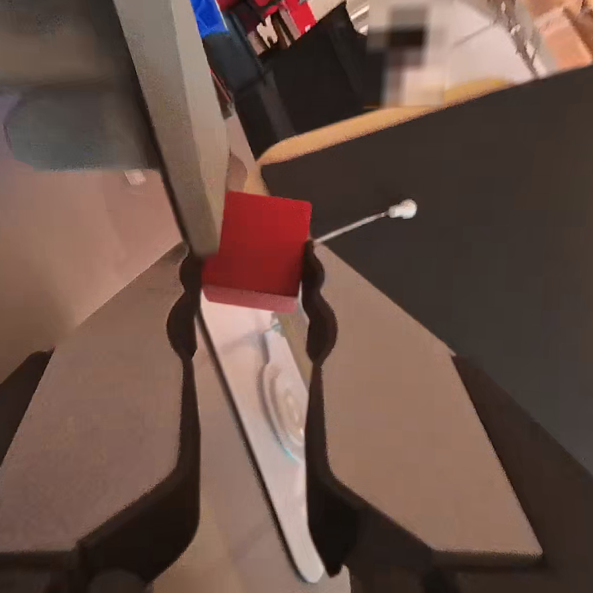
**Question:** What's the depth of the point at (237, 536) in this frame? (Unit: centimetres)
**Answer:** 30.9 centimetres.

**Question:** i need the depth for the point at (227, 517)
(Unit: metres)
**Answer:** 0.307 metres.

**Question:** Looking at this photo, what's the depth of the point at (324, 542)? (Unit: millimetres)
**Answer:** 77 millimetres.

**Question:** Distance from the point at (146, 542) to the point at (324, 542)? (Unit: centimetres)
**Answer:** 2.6 centimetres.

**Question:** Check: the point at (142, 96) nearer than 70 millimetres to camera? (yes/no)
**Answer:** No.

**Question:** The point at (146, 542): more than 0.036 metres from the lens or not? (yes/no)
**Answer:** Yes.

